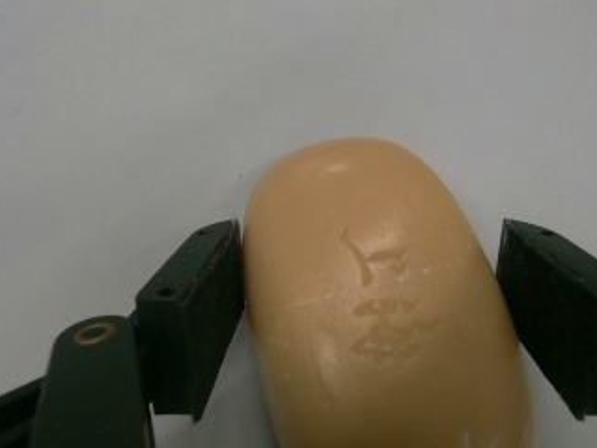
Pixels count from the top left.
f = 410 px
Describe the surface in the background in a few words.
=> plain light grey surface
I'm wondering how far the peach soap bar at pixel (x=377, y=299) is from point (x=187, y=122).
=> 9.2 cm
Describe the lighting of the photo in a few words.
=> dim, soft lighting
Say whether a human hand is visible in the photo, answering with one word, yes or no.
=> no
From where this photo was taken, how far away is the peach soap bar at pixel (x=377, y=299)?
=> 7.6 cm
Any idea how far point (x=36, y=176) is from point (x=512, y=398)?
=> 14.2 cm
